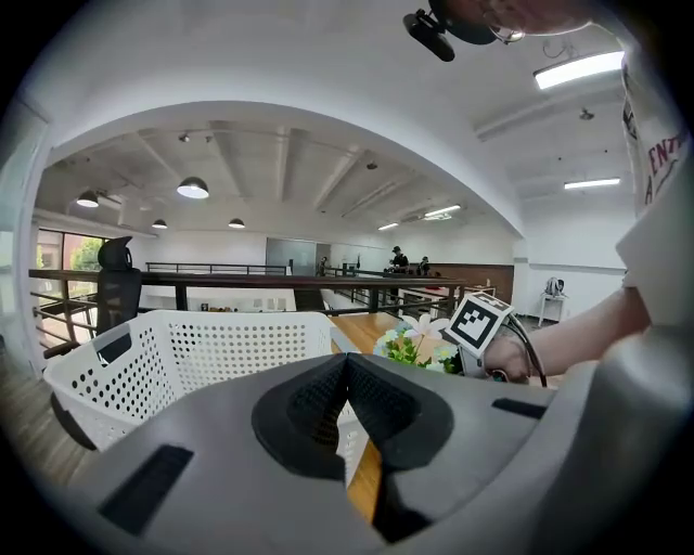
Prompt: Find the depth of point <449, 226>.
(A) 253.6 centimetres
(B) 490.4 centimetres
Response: B

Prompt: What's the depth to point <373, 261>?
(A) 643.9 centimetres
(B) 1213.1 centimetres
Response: A

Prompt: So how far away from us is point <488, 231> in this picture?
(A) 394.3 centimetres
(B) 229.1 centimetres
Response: A

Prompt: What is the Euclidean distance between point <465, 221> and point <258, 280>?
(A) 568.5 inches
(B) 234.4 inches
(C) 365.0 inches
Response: B

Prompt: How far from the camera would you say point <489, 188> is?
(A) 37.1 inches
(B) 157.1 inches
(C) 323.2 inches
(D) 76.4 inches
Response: D

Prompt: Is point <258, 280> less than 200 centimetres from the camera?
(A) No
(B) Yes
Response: B

